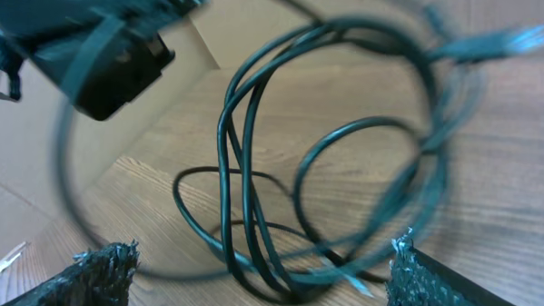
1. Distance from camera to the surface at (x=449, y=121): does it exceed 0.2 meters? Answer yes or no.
Yes.
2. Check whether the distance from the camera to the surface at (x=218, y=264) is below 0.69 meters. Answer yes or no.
Yes.
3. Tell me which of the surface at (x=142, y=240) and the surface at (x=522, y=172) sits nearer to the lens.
The surface at (x=522, y=172).
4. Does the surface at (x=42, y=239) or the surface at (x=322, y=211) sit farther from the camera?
The surface at (x=42, y=239).
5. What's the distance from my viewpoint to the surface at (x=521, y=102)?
0.371 meters.
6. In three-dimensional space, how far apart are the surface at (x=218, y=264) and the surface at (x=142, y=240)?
0.190 meters.
